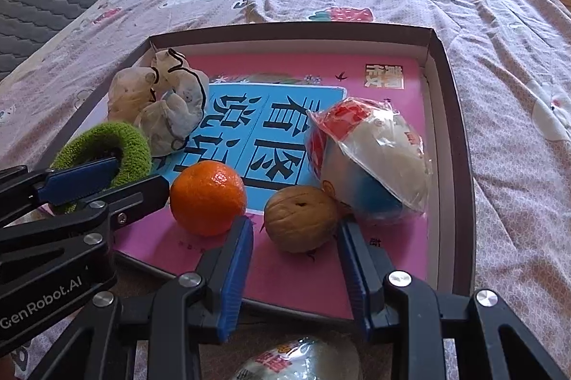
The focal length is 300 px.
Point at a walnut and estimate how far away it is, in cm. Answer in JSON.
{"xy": [300, 225], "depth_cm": 12.6}
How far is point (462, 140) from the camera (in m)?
0.137
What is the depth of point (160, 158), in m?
0.198
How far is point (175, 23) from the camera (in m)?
0.365
